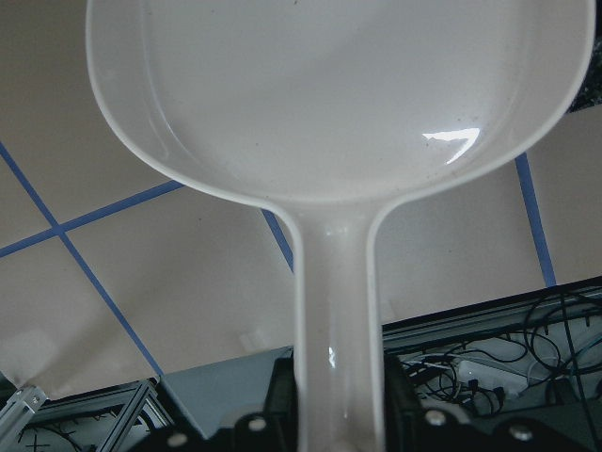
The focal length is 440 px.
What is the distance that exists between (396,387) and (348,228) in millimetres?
65

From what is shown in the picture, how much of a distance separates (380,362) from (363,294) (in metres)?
0.025

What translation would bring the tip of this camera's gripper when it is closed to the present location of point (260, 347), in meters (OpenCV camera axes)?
(-0.066, 0.097, 0.396)

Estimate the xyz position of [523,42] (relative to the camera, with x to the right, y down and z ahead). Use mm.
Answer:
(109, -91, 216)

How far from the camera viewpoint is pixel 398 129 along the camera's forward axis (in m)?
0.230

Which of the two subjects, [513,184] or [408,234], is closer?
[513,184]

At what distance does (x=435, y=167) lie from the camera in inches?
8.75

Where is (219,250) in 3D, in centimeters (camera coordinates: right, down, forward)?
(-9.4, 2.7, 49.5)

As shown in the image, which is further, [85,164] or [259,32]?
[85,164]

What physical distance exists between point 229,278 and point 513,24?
0.386 metres

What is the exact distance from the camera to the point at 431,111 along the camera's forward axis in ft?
0.749

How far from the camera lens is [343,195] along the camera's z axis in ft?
0.740

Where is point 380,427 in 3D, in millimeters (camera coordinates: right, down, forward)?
(24, 63, 138)

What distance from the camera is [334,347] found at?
161 millimetres

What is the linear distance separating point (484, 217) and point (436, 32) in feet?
0.814

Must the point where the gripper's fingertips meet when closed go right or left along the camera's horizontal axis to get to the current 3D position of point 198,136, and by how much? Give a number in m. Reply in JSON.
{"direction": "left", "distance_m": 0.066}

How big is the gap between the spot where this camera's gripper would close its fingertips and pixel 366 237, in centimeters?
5.6

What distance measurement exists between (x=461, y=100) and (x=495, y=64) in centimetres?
2.4

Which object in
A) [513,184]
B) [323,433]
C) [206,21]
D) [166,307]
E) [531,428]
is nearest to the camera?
[531,428]

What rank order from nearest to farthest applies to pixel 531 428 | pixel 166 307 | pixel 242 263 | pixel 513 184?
pixel 531 428 → pixel 513 184 → pixel 242 263 → pixel 166 307

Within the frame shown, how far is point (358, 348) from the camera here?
160mm

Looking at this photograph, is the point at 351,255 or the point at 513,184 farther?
the point at 513,184

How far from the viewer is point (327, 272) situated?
0.168m

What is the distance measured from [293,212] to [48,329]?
57.3 cm

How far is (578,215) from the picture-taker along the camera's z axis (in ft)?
1.356

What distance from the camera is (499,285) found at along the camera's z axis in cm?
46.2

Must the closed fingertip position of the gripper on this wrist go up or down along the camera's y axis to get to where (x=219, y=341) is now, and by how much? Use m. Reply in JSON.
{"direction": "down", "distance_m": 0.091}
